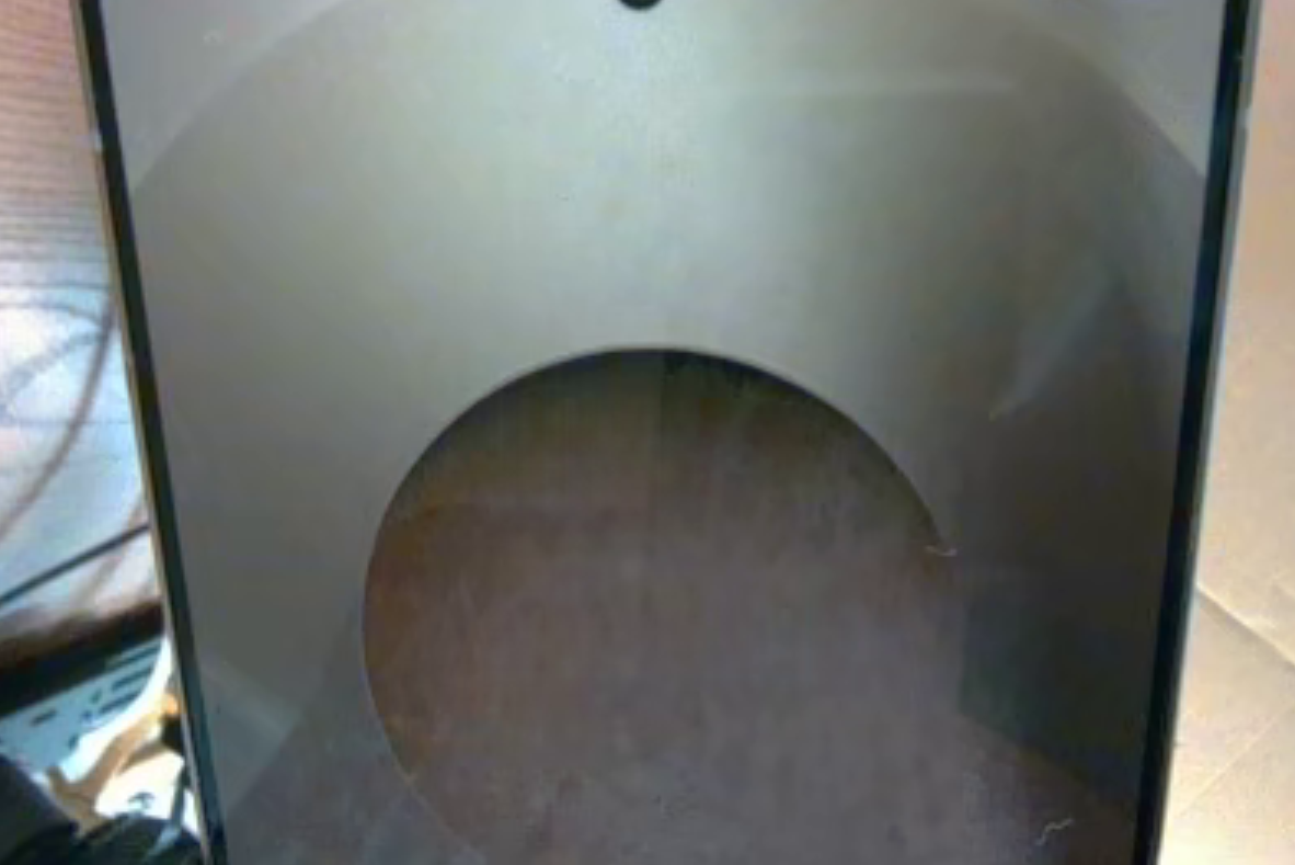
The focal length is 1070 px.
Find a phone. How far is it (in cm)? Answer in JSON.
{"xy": [675, 287], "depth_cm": 7.8}
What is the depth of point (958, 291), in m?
0.077
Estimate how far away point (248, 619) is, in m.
0.086
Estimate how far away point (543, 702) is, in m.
0.087
